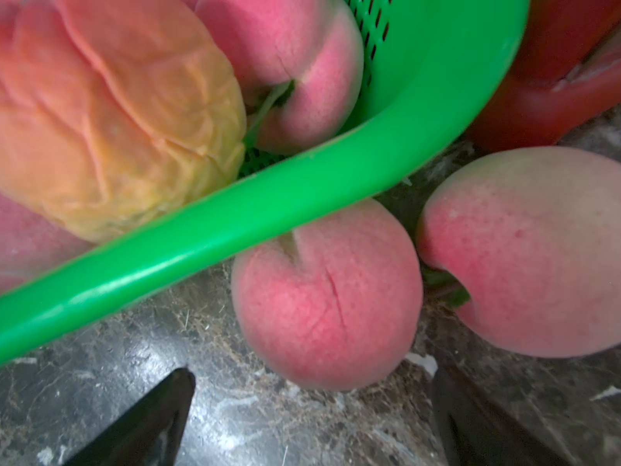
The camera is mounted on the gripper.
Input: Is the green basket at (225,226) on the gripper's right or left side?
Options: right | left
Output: left
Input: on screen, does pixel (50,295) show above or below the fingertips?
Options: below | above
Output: above
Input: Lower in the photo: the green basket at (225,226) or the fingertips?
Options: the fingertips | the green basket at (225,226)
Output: the fingertips
